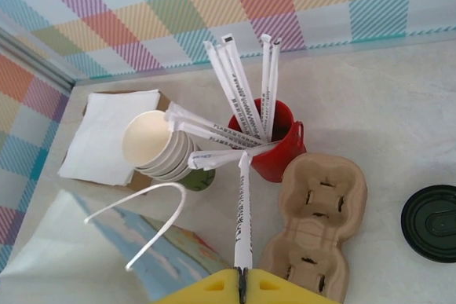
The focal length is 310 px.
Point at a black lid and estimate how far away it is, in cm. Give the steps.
Position in the image: (446, 221)
Opposite edges: (446, 185), (446, 261)
Apparent size = 261 − 185 = 76 px
Actual size ≈ 9.0 cm
Depth = focal length × actual size / apparent size = 310 × 9.0 / 76 = 36.7 cm
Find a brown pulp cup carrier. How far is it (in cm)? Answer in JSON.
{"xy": [323, 186], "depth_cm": 43.6}
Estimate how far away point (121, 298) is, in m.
0.430
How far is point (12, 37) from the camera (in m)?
0.742
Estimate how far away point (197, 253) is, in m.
0.427
